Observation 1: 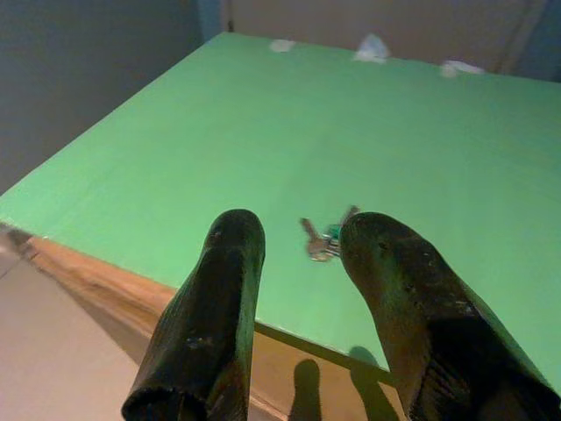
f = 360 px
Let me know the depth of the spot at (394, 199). 27.3 centimeters.
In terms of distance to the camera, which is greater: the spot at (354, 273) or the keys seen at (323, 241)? The keys seen at (323, 241).
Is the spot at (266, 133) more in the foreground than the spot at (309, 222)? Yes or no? No.
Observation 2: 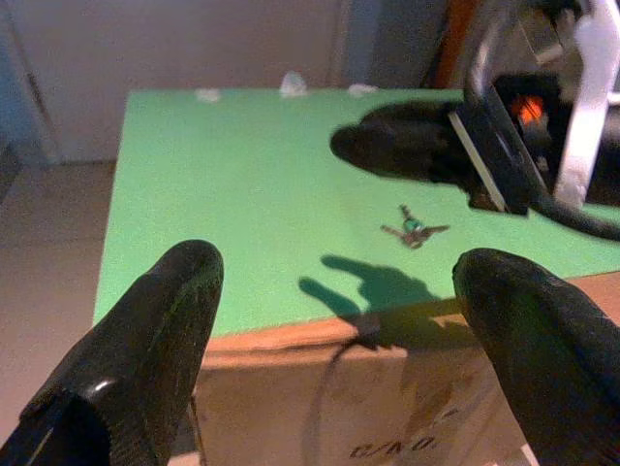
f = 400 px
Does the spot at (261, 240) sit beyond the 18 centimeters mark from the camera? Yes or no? Yes.
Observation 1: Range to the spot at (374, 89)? 40.9 centimeters.
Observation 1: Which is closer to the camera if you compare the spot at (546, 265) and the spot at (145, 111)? The spot at (546, 265).
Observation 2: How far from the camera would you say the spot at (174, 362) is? 7.0 centimeters.
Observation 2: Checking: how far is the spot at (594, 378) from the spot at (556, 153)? 10.5 centimeters.
